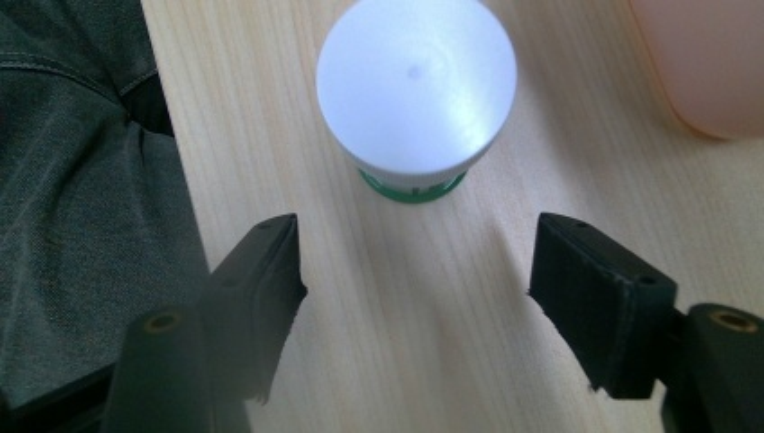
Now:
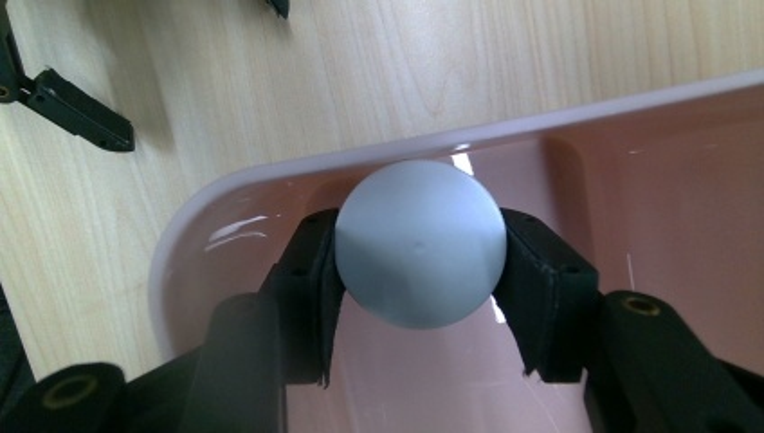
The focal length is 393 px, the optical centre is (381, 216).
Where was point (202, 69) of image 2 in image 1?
out of view
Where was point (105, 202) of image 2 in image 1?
out of view
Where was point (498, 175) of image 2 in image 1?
out of view
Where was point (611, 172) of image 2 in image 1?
out of view
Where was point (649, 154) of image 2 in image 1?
out of view
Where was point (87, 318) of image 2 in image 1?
out of view
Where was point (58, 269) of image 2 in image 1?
out of view
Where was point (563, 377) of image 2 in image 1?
on the gripper
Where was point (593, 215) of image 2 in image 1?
out of view
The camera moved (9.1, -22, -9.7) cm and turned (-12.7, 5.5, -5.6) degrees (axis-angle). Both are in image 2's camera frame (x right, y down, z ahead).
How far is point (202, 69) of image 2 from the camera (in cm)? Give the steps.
Match in image 1: out of view, so can't triangulate
Estimated depth ≈ 19.0 cm
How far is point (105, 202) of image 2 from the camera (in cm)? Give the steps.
Match in image 1: out of view, so can't triangulate
Estimated depth ≈ 19.8 cm
